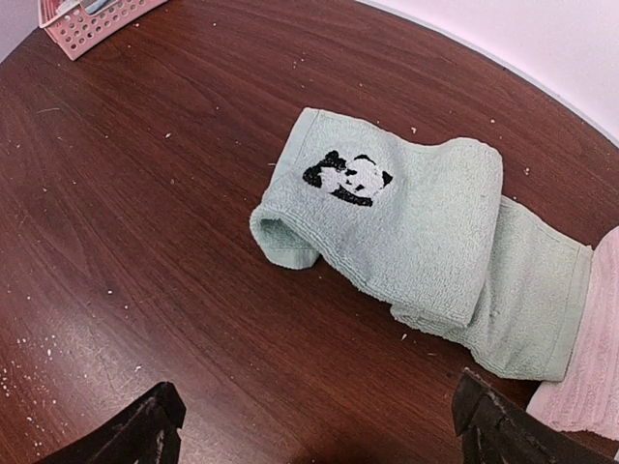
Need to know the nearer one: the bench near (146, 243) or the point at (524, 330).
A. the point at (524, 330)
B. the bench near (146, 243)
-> A
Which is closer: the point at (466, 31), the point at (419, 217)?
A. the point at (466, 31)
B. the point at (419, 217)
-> B
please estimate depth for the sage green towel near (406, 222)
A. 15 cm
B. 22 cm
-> B
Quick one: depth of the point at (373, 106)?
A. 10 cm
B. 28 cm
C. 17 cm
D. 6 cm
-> B
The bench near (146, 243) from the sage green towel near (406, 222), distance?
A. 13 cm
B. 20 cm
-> B
